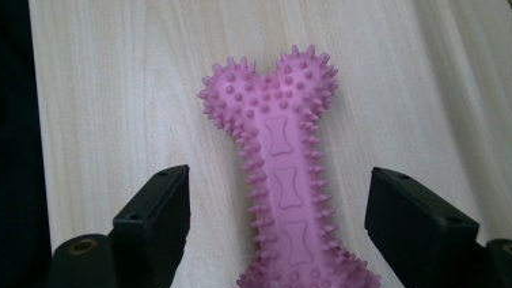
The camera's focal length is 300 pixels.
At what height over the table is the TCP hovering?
The drop is 0.029 m.
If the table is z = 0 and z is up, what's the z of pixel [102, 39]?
It's 0.000 m up.
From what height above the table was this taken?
The camera is at 0.142 m.
